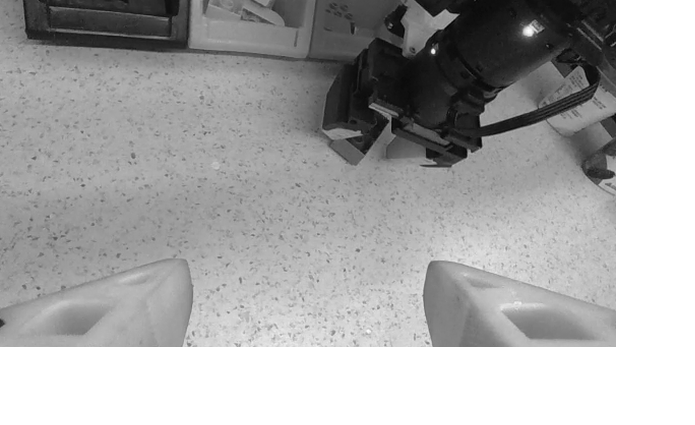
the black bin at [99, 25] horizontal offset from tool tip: 16.9 cm to the left
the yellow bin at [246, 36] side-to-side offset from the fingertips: 5.9 cm to the left
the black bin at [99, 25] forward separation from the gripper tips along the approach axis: 25.2 cm
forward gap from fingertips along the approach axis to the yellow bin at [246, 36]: 30.7 cm
